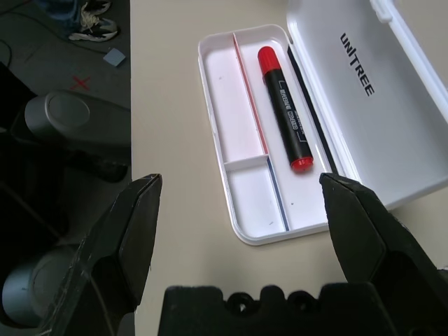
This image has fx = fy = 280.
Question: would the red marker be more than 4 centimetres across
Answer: no

